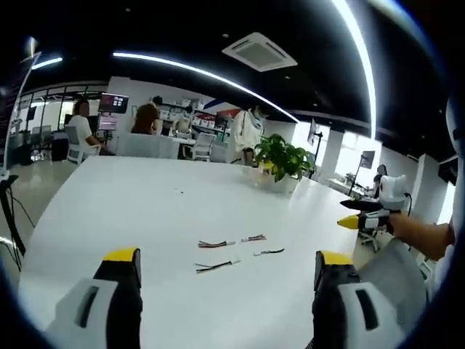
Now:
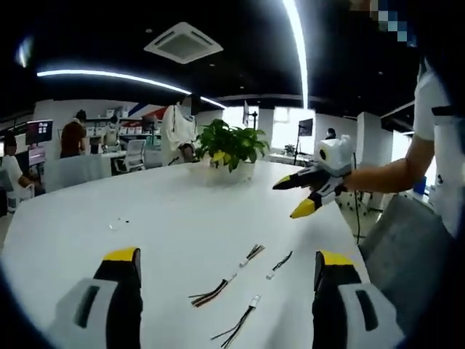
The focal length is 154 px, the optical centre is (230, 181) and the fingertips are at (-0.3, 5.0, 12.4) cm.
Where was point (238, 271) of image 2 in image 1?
[237, 242]
